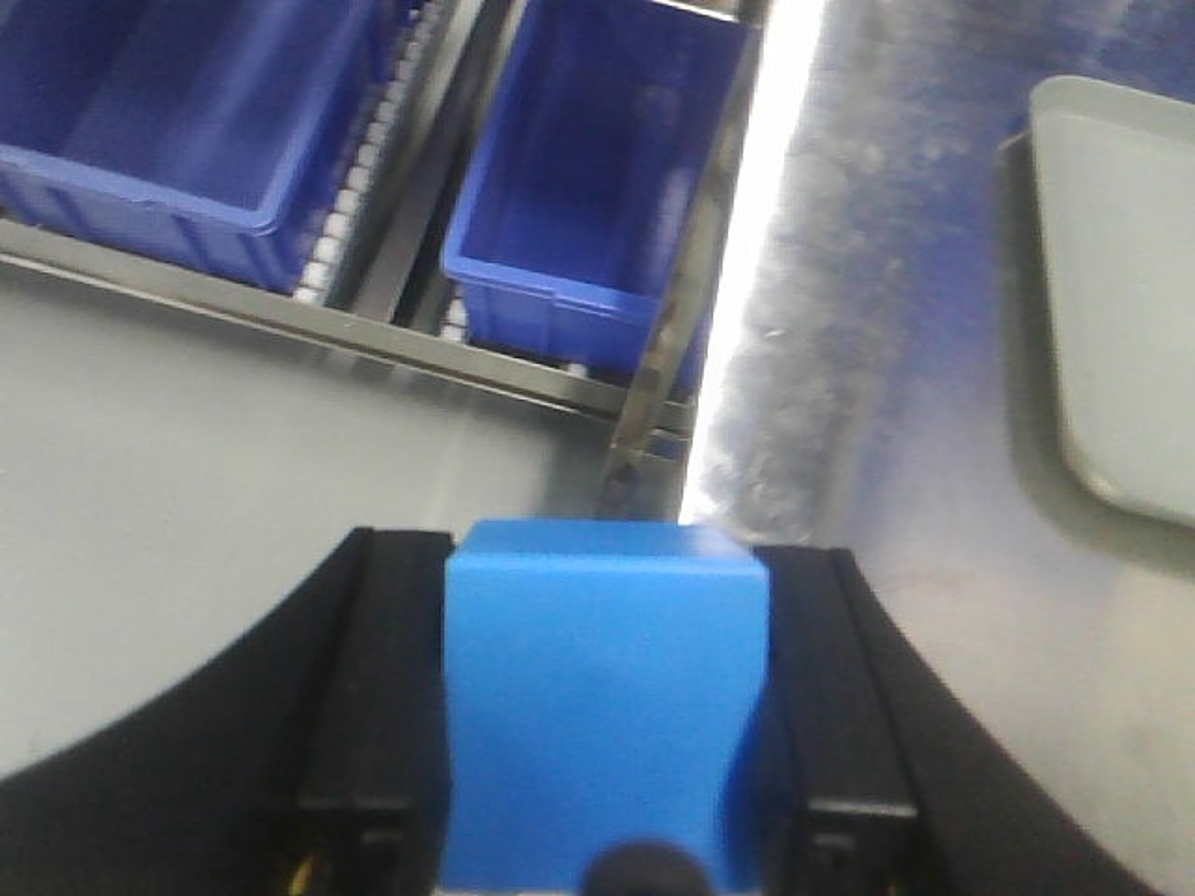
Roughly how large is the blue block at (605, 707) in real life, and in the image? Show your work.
True span: about 3.3 cm
Edge pixels: (603, 848), (608, 523)
Apparent span = sqrt((608 - 603)^2 + (848 - 523)^2) = 325 px
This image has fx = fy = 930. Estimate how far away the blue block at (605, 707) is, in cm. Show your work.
Distance from the camera = focal length * true span / apparent span = 930 * 3.3 / 325 = 9.4 cm
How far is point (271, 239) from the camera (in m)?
0.887
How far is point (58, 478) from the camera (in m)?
1.081
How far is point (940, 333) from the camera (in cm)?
36.6
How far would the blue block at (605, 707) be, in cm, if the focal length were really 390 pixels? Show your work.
Distance from the camera = focal length * true span / apparent span = 390 * 3.3 / 325 = 4.0 cm
